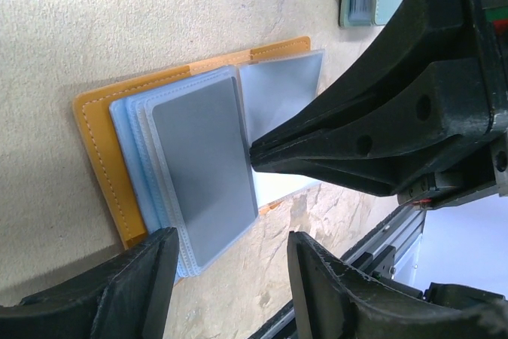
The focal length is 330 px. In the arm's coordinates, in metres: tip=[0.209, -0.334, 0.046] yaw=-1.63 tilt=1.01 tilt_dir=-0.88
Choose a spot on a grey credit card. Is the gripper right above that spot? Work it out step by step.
Grey credit card: pixel (205, 166)
Where the gripper would land: (198, 224)
Gap right in the picture: about 0.004 m
Gap up in the picture: about 0.028 m
Picture right, in the arm's axes = (cos(yaw), sin(yaw)) = (cos(-1.63), sin(-1.63)) = (-0.059, -0.998)
Picture up, in the arm's axes = (-sin(yaw), cos(yaw)) = (0.998, -0.059)
Move = gap right * picture right + gap up * picture up = 0.004 * (-0.059, -0.998) + 0.028 * (0.998, -0.059) = (0.028, -0.006) m
New position = tip + move = (0.209, -0.334) + (0.028, -0.006) = (0.237, -0.340) m
Distance to move = sqrt(0.028^2 + (-0.006)^2) = 0.029 m
Lined up (within 0.02 m)? 0.029 >= 0.02, so no
